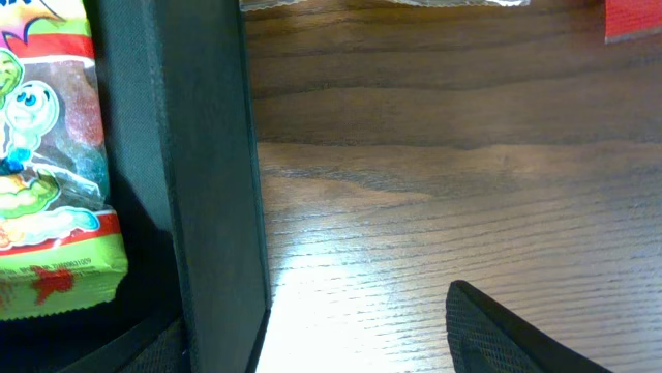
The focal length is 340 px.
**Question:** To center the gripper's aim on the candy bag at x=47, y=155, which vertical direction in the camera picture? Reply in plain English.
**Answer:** Shift up.

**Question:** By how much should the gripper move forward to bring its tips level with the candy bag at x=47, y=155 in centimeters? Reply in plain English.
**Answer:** About 4.3 cm.

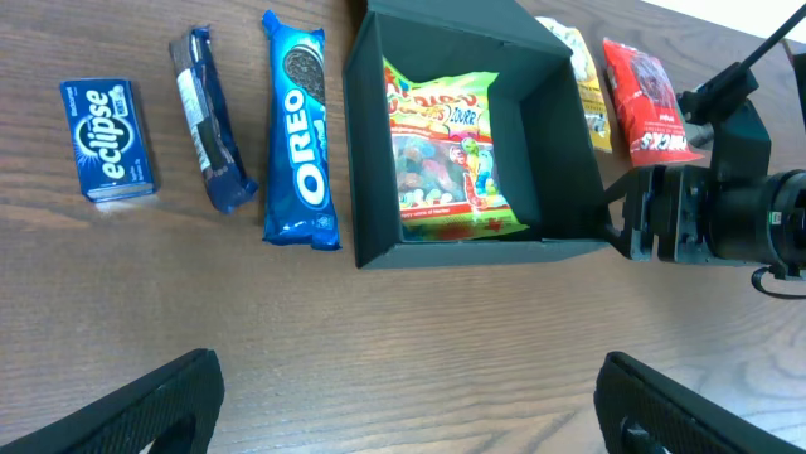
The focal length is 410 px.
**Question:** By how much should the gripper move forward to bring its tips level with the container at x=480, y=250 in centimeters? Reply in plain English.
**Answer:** About 18.7 cm.

